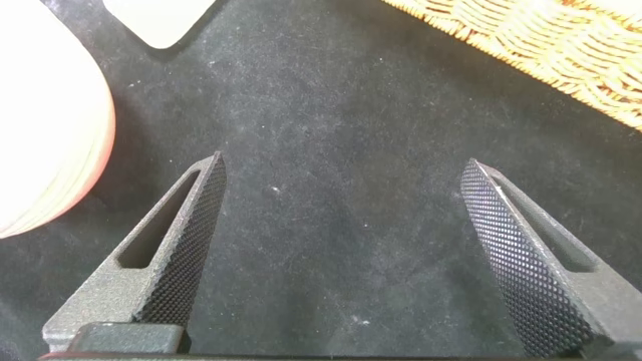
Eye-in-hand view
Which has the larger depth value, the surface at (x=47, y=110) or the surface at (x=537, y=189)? The surface at (x=537, y=189).
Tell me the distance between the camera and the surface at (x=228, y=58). About 22.6 cm.
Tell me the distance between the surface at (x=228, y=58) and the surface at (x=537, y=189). My estimate is 21.4 cm.
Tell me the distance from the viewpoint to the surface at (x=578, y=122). Somewhere near 19.1 cm.
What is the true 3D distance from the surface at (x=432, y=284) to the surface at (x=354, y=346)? I'd say 5.8 cm.
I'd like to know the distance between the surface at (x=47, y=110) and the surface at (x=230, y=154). About 9.6 cm.
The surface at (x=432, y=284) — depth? Somewhere near 18.8 cm.
